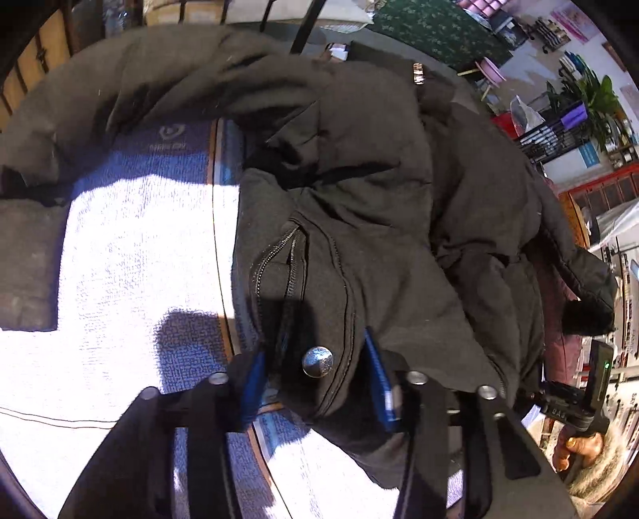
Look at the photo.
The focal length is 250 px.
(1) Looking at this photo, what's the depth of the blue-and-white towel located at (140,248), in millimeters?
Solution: 148
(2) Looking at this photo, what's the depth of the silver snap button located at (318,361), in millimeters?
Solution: 93
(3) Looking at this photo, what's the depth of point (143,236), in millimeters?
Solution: 150
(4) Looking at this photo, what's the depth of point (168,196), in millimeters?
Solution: 163
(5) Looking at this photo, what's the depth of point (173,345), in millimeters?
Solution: 143
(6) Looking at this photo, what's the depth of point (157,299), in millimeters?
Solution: 146
